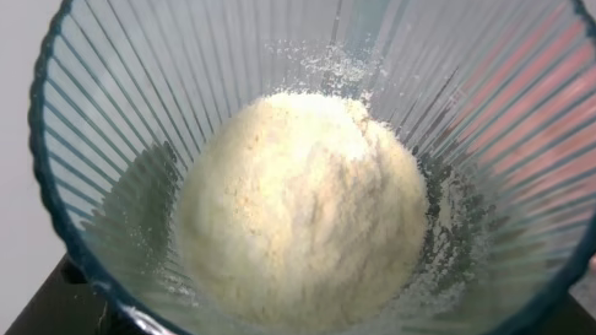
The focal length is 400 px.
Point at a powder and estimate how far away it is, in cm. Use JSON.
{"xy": [298, 211], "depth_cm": 12.4}
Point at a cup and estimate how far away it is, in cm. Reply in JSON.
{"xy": [324, 171], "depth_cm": 12.8}
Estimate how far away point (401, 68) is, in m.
0.13
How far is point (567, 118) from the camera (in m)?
0.09
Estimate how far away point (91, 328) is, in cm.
7.6
